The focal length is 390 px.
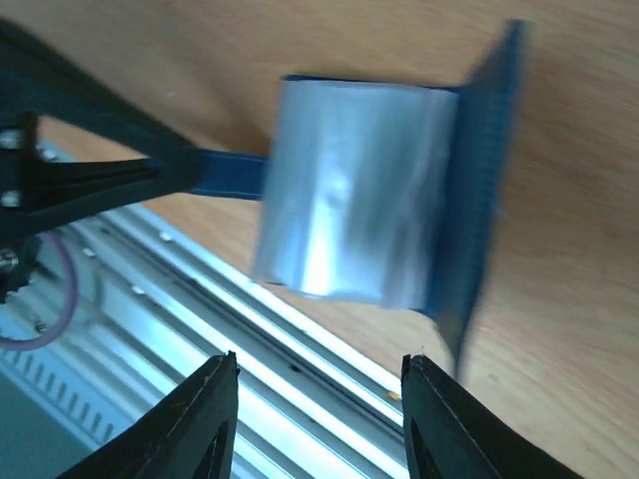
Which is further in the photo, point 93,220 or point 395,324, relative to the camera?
point 93,220

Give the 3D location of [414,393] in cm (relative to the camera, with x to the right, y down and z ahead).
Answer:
(2.2, 3.5, 8.8)

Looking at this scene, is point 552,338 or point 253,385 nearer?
point 552,338

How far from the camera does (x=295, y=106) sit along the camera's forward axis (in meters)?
0.169

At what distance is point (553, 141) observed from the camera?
16.4 cm

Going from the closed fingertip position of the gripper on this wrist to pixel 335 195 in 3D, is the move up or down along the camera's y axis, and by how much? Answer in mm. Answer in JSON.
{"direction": "up", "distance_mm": 51}

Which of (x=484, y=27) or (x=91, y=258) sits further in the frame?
(x=91, y=258)

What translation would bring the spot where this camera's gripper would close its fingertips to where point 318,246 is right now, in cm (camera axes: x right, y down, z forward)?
(0.0, -2.9, 7.6)

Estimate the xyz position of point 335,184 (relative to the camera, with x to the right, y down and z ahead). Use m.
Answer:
(0.008, -0.022, 0.166)

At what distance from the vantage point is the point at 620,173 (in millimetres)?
158

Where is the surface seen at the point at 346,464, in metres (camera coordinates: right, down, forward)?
(0.016, 0.122, 0.208)

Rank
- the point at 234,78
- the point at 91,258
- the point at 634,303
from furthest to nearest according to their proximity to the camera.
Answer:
the point at 91,258
the point at 234,78
the point at 634,303

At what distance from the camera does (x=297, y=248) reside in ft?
0.571

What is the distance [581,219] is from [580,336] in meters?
0.051

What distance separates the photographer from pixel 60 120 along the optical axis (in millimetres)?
122

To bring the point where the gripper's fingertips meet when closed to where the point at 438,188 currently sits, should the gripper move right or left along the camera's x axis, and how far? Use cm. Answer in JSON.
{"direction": "right", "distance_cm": 5.1}

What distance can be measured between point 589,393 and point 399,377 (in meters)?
0.082

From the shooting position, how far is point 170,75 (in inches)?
8.55

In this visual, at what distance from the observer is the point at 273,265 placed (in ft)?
0.596

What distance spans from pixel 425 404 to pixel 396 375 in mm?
124

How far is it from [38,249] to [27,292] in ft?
0.106

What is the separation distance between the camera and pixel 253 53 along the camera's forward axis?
20.1 cm

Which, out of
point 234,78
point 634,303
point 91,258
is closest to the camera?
point 634,303

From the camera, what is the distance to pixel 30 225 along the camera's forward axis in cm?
13.5

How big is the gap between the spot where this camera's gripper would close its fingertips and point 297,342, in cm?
12.4

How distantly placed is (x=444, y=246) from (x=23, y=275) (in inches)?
10.65

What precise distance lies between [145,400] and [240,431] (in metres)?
0.066
